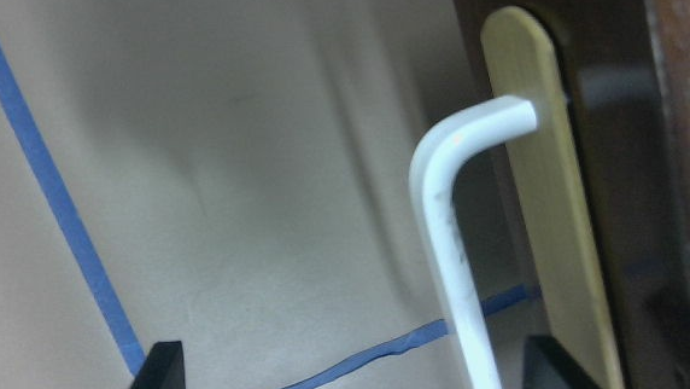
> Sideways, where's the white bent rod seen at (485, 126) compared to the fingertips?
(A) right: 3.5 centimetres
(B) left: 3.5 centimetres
A
